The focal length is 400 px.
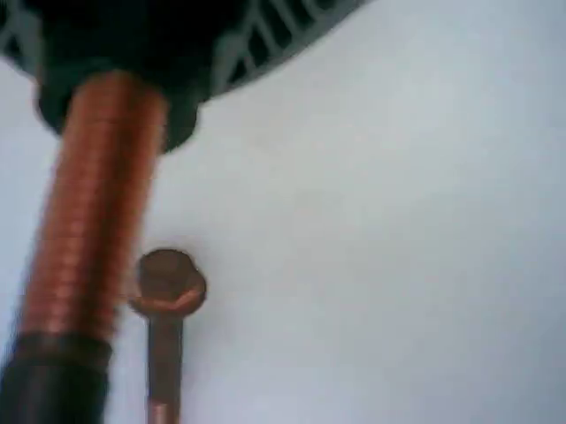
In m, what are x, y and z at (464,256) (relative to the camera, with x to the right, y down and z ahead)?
(0.097, 0.026, 0.210)

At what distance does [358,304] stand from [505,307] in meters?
0.08

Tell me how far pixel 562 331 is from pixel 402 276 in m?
0.09

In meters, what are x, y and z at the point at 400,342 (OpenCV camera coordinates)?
(0.064, 0.071, 0.210)

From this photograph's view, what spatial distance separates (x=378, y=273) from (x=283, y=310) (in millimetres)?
53

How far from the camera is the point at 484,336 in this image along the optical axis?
212 millimetres

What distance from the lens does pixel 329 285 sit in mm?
210

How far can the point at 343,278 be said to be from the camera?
0.21 meters

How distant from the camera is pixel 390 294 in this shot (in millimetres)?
211

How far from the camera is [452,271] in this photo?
210 mm

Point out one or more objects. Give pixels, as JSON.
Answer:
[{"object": "black sleeve", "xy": [55, 389]}]

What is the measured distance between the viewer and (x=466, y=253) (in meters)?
0.21

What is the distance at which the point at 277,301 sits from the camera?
0.686 ft

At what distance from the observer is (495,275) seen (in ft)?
0.69

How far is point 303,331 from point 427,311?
66mm
